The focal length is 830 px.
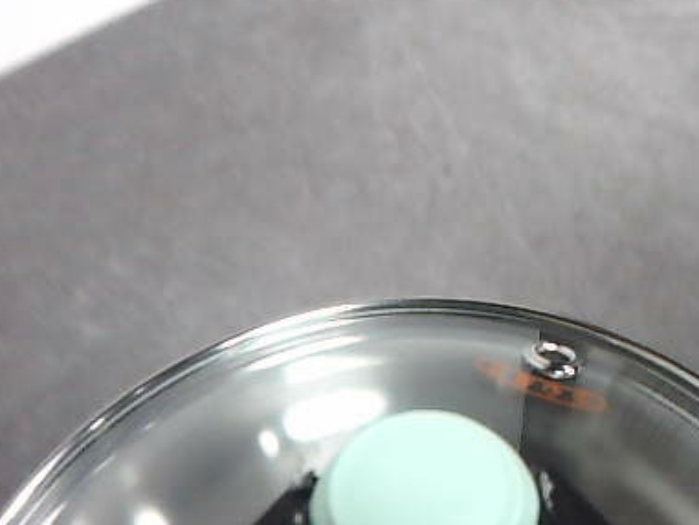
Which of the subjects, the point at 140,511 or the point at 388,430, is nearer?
the point at 388,430

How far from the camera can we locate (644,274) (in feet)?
1.40

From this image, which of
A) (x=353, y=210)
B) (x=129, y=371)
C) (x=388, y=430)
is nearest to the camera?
(x=388, y=430)

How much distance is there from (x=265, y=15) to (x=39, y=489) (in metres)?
0.52

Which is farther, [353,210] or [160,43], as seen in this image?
[160,43]

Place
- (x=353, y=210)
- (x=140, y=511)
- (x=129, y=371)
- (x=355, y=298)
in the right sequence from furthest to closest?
(x=353, y=210) > (x=355, y=298) > (x=129, y=371) > (x=140, y=511)

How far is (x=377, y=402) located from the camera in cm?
18.4

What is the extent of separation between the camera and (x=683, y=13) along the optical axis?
0.64 metres

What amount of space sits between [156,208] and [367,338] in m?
0.30

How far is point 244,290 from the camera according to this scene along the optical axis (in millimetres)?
425

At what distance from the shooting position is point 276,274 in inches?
17.06

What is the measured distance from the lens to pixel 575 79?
1.868ft

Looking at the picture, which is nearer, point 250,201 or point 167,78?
point 250,201

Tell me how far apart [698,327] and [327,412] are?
27.7cm

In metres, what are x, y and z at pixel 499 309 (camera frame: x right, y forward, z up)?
(0.036, 0.197, -0.011)

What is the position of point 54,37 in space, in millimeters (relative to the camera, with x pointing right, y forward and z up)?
(-199, 596, 152)

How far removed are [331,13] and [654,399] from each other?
50.6cm

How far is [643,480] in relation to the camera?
18.2cm

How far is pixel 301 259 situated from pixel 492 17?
0.30 meters

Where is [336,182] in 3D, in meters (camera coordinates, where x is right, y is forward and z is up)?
(-0.007, 0.489, 0.046)

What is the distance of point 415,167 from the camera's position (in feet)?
1.64

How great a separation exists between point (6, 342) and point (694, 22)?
0.53m

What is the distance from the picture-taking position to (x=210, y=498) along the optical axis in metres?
0.18
